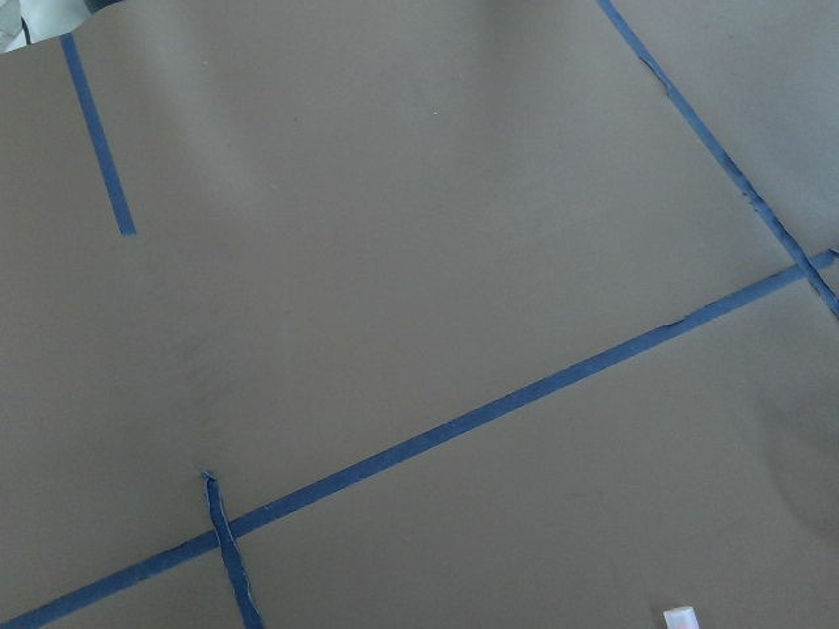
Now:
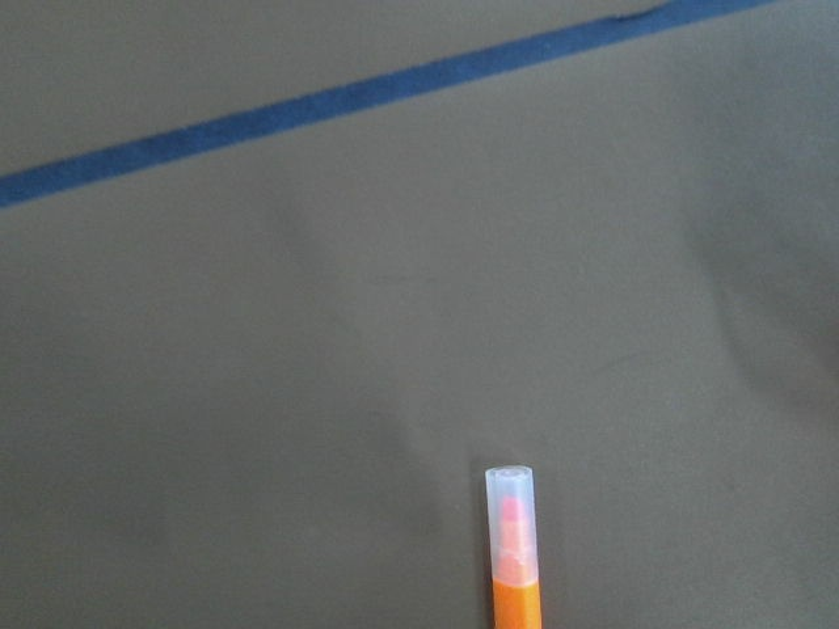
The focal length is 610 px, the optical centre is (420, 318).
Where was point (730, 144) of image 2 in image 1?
[753, 384]
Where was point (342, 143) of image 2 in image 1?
[531, 418]
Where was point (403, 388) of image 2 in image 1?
[597, 562]
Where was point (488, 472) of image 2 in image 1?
[665, 613]
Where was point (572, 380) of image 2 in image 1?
[700, 544]
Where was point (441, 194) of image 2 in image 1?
[592, 439]
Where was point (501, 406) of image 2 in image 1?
[660, 567]
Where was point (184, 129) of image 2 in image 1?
[445, 424]
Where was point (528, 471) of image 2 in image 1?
[690, 608]
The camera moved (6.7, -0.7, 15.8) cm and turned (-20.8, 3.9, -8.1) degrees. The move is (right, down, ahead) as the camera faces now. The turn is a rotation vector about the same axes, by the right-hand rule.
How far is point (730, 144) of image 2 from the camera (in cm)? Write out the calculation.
Match in image 1: (753, 384)
Lens distortion: small
Without the rotation = (753, 384) rotated by (20.8, -3.9, 8.1) degrees = (708, 205)
Disparity in y = 205 - 144 = 61 px
Pixels from centre = 205 - 318 = -113 px
Depth = (focal length · move down - pixels from centre · move ahead) / disparity = (610 · (-0.7) - (-113) · 15.8) / 61 = (-427 - (-1785.4)) / 61 = 1358.4 / 61 = 22.3 cm
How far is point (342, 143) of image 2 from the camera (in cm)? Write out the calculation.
Match in image 1: (531, 418)
Lens distortion: small
Without the rotation = (531, 418) rotated by (20.8, -3.9, 8.1) degrees = (489, 207)
Disparity in x = 489 - 342 = 147 px
Pixels from centre = 489 - 420 = 69 px
Depth = (focal length · move right - pixels from centre · move ahead) / disparity = (610 · 6.7 - 69 · 15.8) / 147 = (4087 - 1090.2) / 147 = 2996.8 / 147 = 20.4 cm
